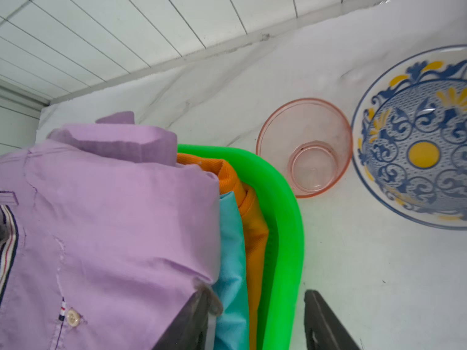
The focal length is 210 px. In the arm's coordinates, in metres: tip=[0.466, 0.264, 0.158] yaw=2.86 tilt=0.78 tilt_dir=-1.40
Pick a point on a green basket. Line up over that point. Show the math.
Green basket: at (278, 323)
Where the gripper would land: (280, 286)
Error right in the picture ≈ -0.003 m
Error up in the picture ≈ -0.020 m
Picture right, in the arm's axes = (cos(yaw), sin(yaw)) = (cos(2.86), sin(2.86)) = (-0.961, 0.278)
Picture up, in the arm's axes = (-sin(yaw), cos(yaw)) = (-0.278, -0.961)
Move = error right × picture right + error up × picture up = -0.003 × (-0.961, 0.278) + (-0.020) × (-0.278, -0.961) = (0.008, 0.018) m
Goal = tip + move = (0.466, 0.264) + (0.008, 0.018) = (0.474, 0.282) m
Distance to move = √(0.008² + 0.018²) = 0.01970 m
Lined up already (within 0.02 m)? 0.01970 < 0.02, so yes
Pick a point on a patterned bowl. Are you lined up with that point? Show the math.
Patterned bowl: at (455, 124)
Where the gripper would land: (280, 286)
Error right in the picture ≈ 0.125 m
Error up in the picture ≈ 0.111 m
Picture right, in the arm's axes = (cos(yaw), sin(yaw)) = (cos(2.86), sin(2.86)) = (-0.961, 0.278)
Picture up, in the arm's axes = (-sin(yaw), cos(yaw)) = (-0.278, -0.961)
Move = error right × picture right + error up × picture up = 0.125 × (-0.961, 0.278) + 0.111 × (-0.278, -0.961) = (-0.151, -0.072) m
Goal = tip + move = (0.466, 0.264) + (-0.151, -0.072) = (0.315, 0.192) m
Distance to move = √((-0.151)² + (-0.072)²) = 0.167 m
Lined up (within 0.02 m)? 0.167 ≥ 0.02, so no
